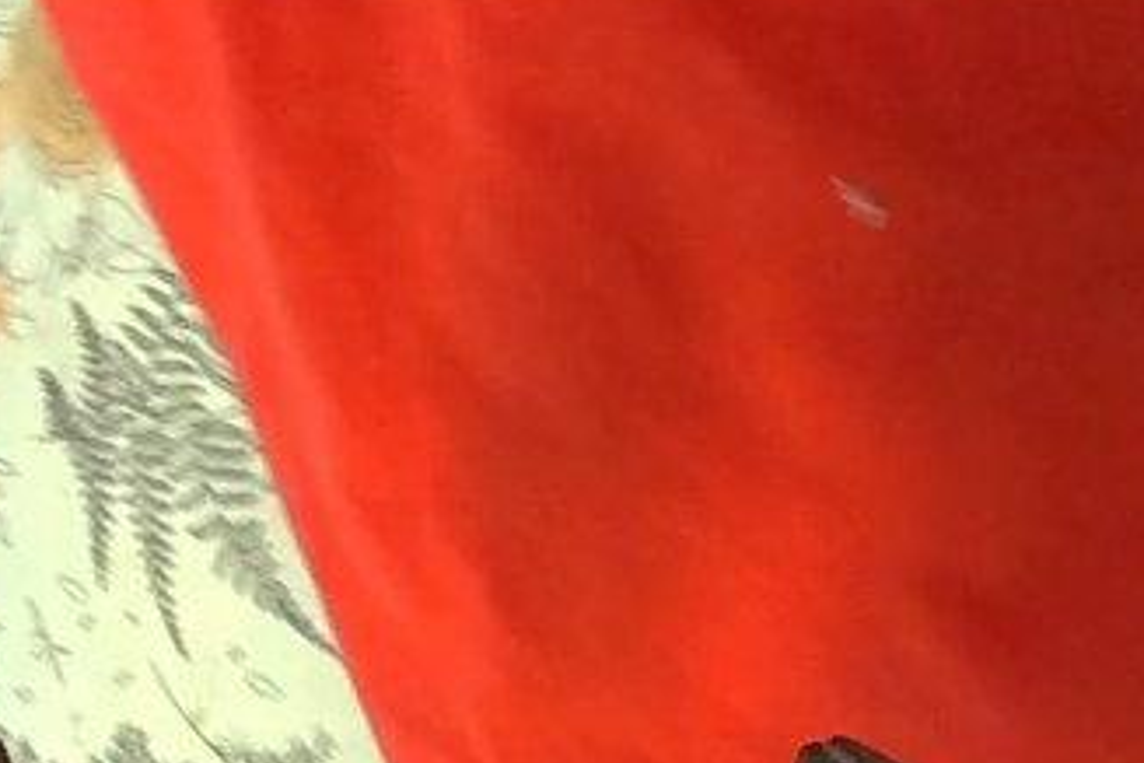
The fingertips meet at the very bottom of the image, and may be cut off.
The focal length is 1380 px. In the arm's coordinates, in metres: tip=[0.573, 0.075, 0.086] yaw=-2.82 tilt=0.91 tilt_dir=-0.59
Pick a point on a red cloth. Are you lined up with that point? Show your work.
Red cloth: pixel (837, 232)
Where the gripper would land, going straight down: (697, 637)
Error right in the picture ≈ 0.019 m
Error up in the picture ≈ 0.057 m
Picture right, in the arm's axes = (cos(yaw), sin(yaw)) = (cos(-2.82), sin(-2.82)) = (-0.949, -0.316)
Picture up, in the arm's axes = (-sin(yaw), cos(yaw)) = (0.316, -0.949)
Move = error right * picture right + error up * picture up = 0.019 * (-0.949, -0.316) + 0.057 * (0.316, -0.949) = (0.000, -0.060) m
Target = tip + move = (0.573, 0.075) + (0.000, -0.060) = (0.573, 0.015) m
Distance to move = sqrt(0.000^2 + (-0.060)^2) = 0.060 m
Lined up (within 0.02 m)? 0.060 >= 0.02, so no
